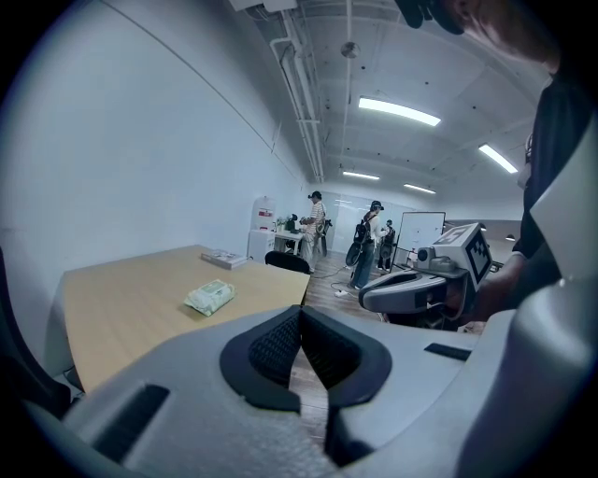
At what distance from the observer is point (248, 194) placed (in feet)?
5.878

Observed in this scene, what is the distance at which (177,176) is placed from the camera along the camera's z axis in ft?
2.640

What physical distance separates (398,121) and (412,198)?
9.846 feet

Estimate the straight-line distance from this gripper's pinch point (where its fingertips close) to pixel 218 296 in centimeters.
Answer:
46.3

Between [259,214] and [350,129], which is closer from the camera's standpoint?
[259,214]

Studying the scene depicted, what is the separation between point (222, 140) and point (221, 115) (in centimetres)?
25.2

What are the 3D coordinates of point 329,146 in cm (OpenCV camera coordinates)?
(106.5, -312.2, 434.1)

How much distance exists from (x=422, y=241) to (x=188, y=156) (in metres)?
3.877

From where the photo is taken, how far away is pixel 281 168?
8.882 feet

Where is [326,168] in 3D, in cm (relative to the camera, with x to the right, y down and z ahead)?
(102.6, -248.7, 483.0)

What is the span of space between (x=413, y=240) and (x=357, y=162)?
3.353m

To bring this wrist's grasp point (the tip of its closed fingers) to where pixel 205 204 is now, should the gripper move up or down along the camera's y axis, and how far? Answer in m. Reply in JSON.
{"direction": "up", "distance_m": 0.339}

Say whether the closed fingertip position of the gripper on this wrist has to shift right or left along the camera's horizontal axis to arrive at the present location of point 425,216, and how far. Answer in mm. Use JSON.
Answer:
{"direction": "right", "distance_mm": 2724}

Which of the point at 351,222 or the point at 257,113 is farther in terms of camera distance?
the point at 351,222

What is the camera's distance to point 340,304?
75.19 inches

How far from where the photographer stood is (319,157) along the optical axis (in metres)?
3.427

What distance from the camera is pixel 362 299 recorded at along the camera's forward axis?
0.156 meters

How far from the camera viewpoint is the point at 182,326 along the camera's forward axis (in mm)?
308

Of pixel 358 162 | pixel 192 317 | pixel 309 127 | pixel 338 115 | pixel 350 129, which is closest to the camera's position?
pixel 192 317

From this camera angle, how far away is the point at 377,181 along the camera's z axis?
4.540 meters

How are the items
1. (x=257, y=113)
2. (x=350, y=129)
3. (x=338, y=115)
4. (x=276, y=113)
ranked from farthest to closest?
(x=350, y=129) > (x=338, y=115) > (x=276, y=113) > (x=257, y=113)

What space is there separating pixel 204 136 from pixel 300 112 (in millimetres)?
1659

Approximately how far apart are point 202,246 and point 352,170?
5167 mm

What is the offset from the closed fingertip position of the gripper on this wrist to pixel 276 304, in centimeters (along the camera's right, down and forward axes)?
(-10.0, 22.8, 43.2)

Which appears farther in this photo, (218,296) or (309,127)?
(309,127)

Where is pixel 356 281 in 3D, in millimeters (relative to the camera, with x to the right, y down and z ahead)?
(1114, 871, 2538)

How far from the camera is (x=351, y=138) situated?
3.671 m
